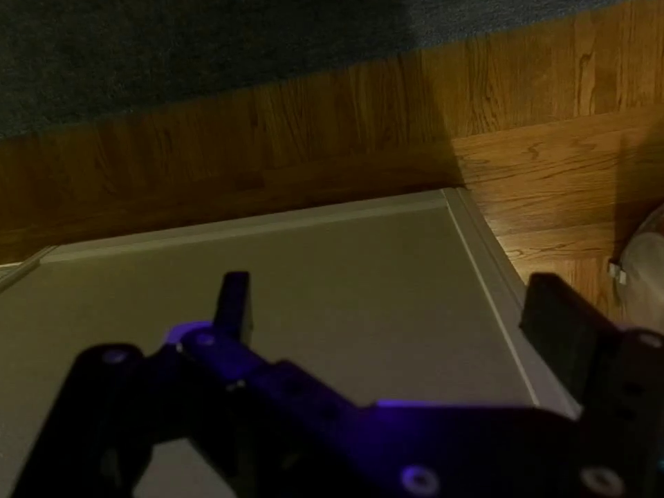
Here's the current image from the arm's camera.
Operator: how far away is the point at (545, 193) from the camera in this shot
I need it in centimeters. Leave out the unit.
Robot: 152.9
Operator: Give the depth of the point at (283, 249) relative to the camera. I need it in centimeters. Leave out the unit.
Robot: 131.0
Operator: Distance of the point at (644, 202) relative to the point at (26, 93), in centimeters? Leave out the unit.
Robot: 183.7
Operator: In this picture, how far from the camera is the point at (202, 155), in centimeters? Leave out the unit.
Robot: 154.4
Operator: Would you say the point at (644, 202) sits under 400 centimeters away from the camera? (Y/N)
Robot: Y
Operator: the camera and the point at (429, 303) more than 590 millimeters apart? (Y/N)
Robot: Y
